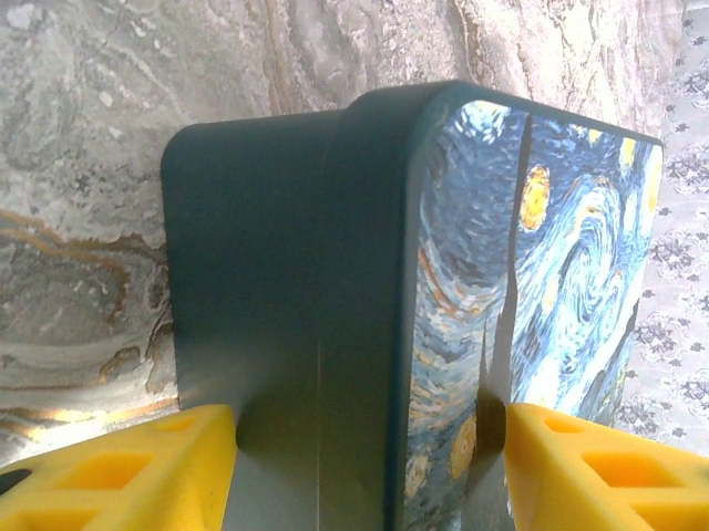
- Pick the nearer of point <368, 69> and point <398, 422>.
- Point <398, 422>
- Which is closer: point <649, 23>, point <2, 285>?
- Point <2, 285>
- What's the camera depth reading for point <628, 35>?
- 0.370 m
